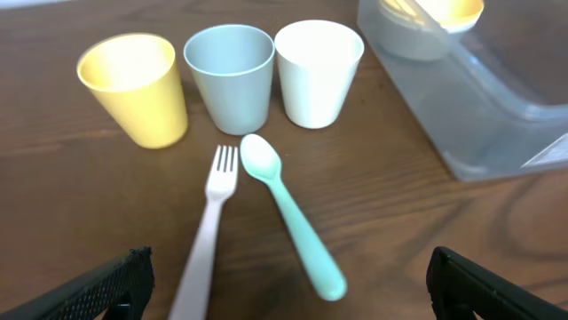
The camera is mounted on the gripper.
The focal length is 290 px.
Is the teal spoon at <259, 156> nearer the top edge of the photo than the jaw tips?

yes

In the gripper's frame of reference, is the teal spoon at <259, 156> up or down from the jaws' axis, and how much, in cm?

4 down

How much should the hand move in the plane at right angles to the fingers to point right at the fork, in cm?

6 left, then 10 down

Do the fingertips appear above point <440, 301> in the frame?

yes

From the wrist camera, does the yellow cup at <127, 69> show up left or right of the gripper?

left

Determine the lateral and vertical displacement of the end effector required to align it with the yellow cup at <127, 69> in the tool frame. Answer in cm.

15 left, then 3 up

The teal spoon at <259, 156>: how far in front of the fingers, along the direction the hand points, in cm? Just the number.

17

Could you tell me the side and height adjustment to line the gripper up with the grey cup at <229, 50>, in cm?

6 left, then 5 up

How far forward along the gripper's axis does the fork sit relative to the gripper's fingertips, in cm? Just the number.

7

